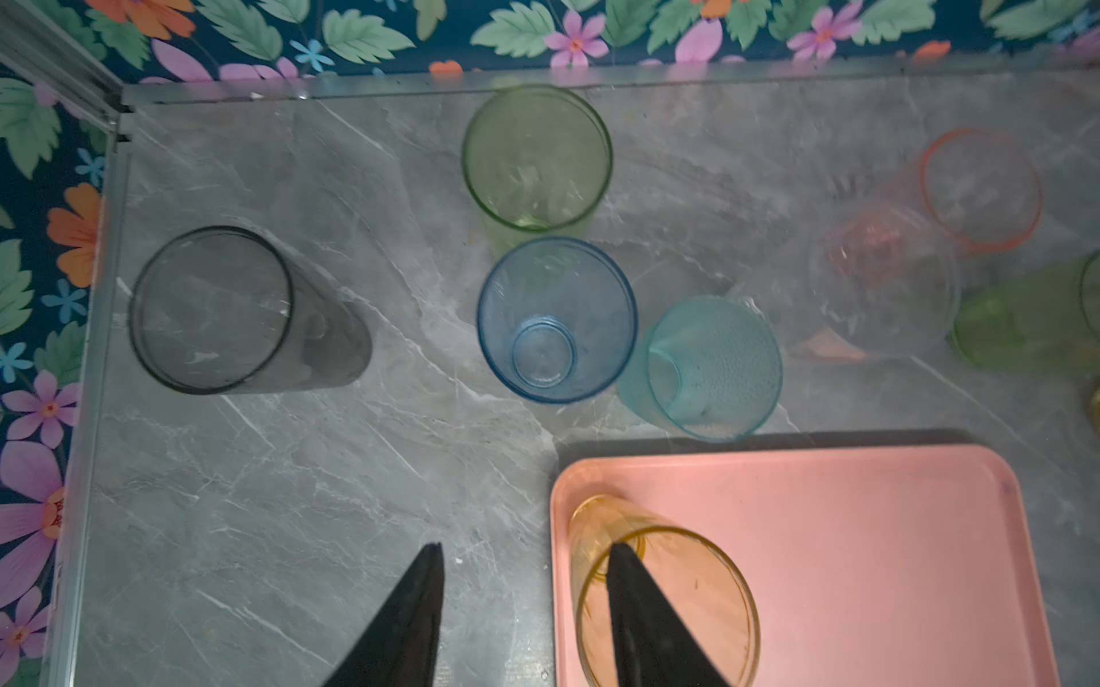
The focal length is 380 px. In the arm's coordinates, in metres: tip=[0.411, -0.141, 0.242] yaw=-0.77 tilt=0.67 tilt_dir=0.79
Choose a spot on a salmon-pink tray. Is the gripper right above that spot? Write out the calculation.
Salmon-pink tray: pixel (876, 545)
Going straight down, the gripper lands at: (521, 474)
Offset right in the picture: about 0.291 m
Offset up in the picture: about -0.053 m
Picture right, in the arm's axes = (cos(yaw), sin(yaw)) = (cos(-0.77), sin(-0.77)) = (0.718, -0.696)
Picture up, in the arm's axes = (-sin(yaw), cos(yaw)) = (0.696, 0.718)
Move = offset right * picture right + offset up * picture up = 0.291 * (0.718, -0.696) + (-0.053) * (0.696, 0.718) = (0.172, -0.241) m
New position = tip + move = (0.411, -0.141) + (0.172, -0.241) = (0.583, -0.382) m
Distance to move = sqrt(0.172^2 + (-0.241)^2) = 0.296 m
Lined up (within 0.02 m)? 0.296 >= 0.02, so no
